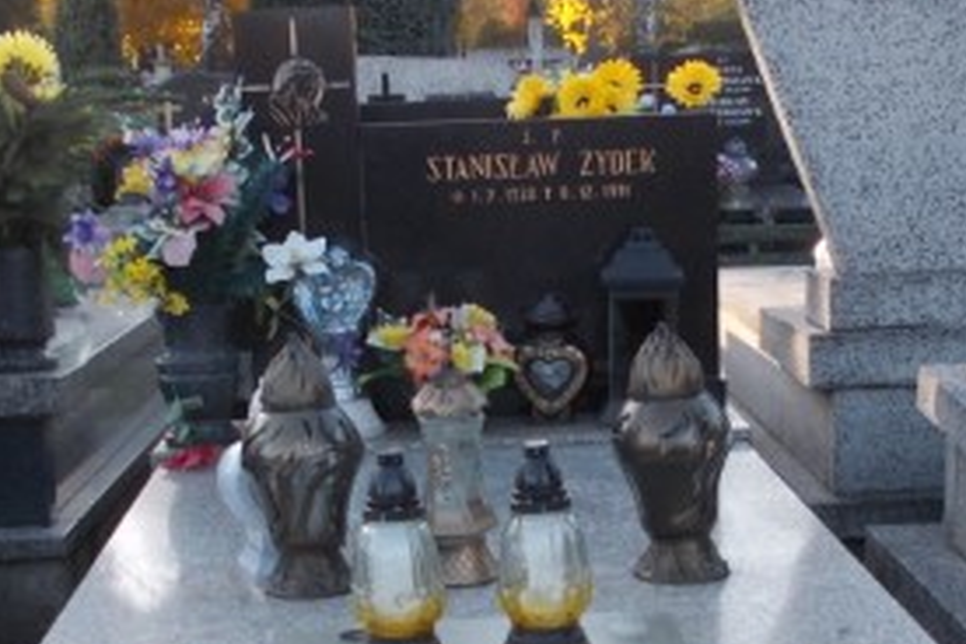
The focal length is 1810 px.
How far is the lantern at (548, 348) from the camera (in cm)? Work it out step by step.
Edge pixels: (528, 309), (573, 411)
True span ≈ 18.2 cm
Span in the image = √((573 − 528)² + (411 − 309)²) = 111 px
Depth = focal length × true span ÷ span in the image = 1810 × 18.2 ÷ 111 = 296.8 cm
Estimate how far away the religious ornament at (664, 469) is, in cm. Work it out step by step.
Edge pixels: (670, 324), (670, 584)
True span ≈ 29.8 cm
Span in the image = 584 − 324 = 260 px
Depth = focal length × true span ÷ span in the image = 1810 × 29.8 ÷ 260 = 207.5 cm
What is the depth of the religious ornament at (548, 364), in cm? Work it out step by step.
Edge pixels: (528, 309), (573, 411)
True span ≈ 18.2 cm
Span in the image = √((573 − 528)² + (411 − 309)²) = 111 px
Depth = focal length × true span ÷ span in the image = 1810 × 18.2 ÷ 111 = 296.8 cm
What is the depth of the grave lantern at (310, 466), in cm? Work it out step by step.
Edge pixels: (306, 337), (277, 598)
True span ≈ 32.7 cm
Span in the image = √((306 − 277)² + (598 − 337)²) = 263 px
Depth = focal length × true span ÷ span in the image = 1810 × 32.7 ÷ 263 = 225.0 cm
